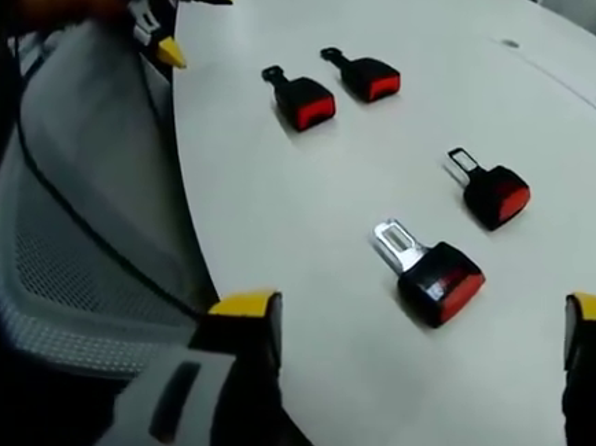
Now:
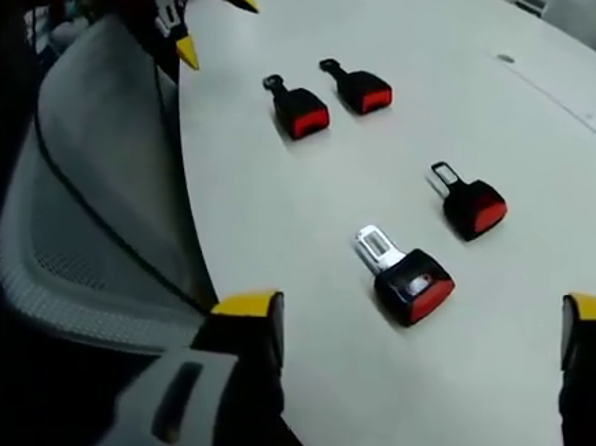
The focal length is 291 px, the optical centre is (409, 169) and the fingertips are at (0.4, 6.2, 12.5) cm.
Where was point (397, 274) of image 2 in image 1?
[423, 271]
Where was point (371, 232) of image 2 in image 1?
[390, 227]
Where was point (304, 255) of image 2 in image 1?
[316, 255]
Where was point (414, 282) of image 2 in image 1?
[442, 278]
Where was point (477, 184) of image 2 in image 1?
[498, 170]
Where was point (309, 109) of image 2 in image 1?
[314, 98]
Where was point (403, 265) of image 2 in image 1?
[428, 261]
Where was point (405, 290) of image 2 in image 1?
[434, 288]
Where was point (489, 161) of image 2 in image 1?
[504, 146]
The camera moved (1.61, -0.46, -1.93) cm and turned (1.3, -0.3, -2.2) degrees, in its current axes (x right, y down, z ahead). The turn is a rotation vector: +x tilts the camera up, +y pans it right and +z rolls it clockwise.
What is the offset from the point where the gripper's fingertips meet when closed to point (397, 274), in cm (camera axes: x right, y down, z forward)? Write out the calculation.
Match in image 1: (423, 271)
Lens distortion: small
With the camera's turn undone = (423, 271) rotated by (-1.3, 0.3, 2.2) degrees = (421, 279)
Parallax in x = 421 - 397 = 24 px
Pixels from centre = 421 - 409 = 12 px
Depth = (focal length * move right - pixels from centre * move ahead) / parallax = (291 * 1.61 - 12 * (-1.93)) / 24 = (468.51 - (-23.16)) / 24 = 491.67 / 24 = 20.5 cm
Right of the camera ~ -0.9 cm
Down from the camera ~ 7.7 cm
From the fingertips = (right, down, depth) - fingertips = (-0.9, 7.7, 20.5) - (0.4, 6.2, 12.5) = (-1.3, 1.5, 8.0) cm
Would closing now pinch that exact spot? no
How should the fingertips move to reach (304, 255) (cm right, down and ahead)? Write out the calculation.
Match in image 1: (316, 255)
Lens distortion: too large to triangulate
Depth ~ 22.4 cm
Right of the camera ~ -8.8 cm
Down from the camera ~ 7.2 cm
From the fingertips = (right, down, depth) - fingertips = (-8.8, 7.2, 22.4) - (0.4, 6.2, 12.5) = (-9.2, 1.0, 9.9) cm
Would closing now pinch that exact spot? no
